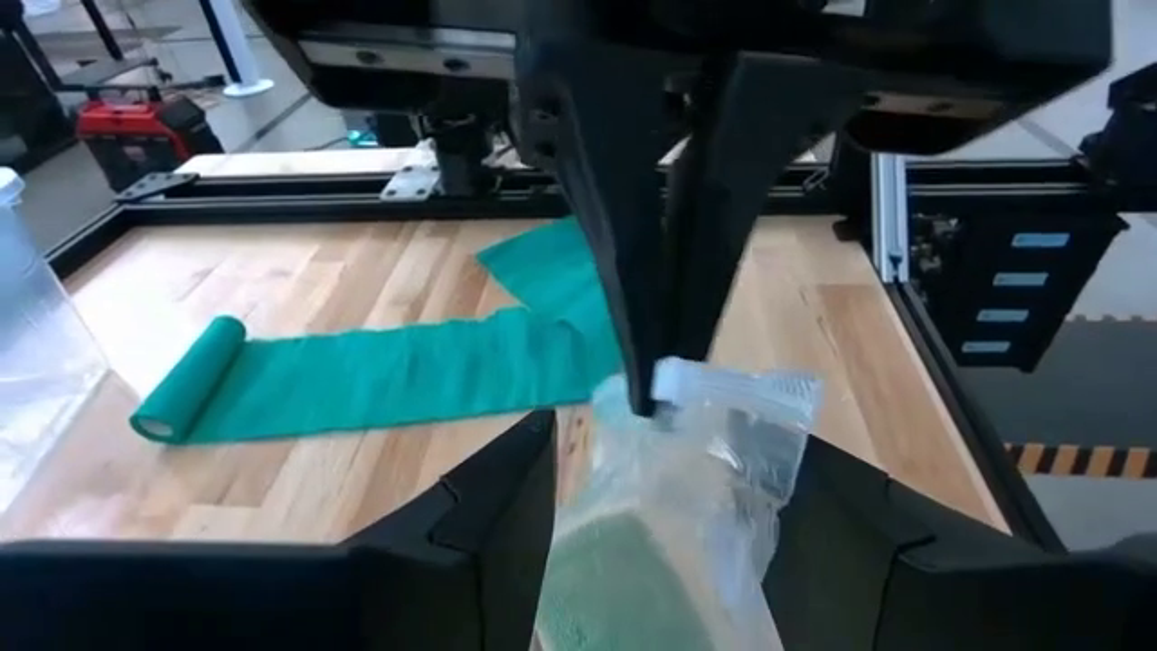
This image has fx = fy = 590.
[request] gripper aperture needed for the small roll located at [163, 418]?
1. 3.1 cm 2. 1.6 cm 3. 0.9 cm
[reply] 1. 3.1 cm
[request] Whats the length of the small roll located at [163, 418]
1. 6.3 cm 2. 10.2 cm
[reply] 2. 10.2 cm
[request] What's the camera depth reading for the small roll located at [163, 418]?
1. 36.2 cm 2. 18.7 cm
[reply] 1. 36.2 cm
